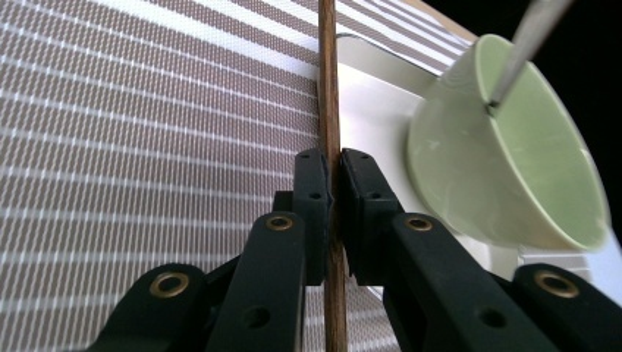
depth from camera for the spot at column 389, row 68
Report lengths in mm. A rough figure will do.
213
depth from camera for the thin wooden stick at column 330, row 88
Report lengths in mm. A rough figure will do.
124
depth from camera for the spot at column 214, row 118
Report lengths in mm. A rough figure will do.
138
